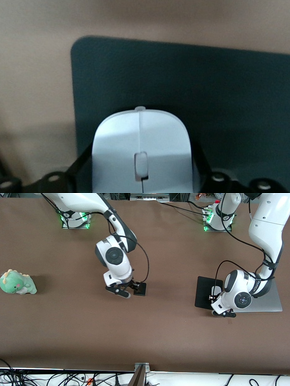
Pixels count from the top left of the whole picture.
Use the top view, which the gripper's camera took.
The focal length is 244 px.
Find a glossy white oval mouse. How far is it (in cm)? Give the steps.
Pixel: (141, 166)
Opposite edges: (92, 158), (191, 158)
Size in the image = 191 - 92 = 99 px
Real size ~ 5.4 cm
Distance = focal length * real size / size in the image = 244 * 5.4 / 99 = 13.3 cm
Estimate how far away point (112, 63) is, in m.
0.130
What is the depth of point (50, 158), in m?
0.157
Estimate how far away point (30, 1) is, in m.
0.119
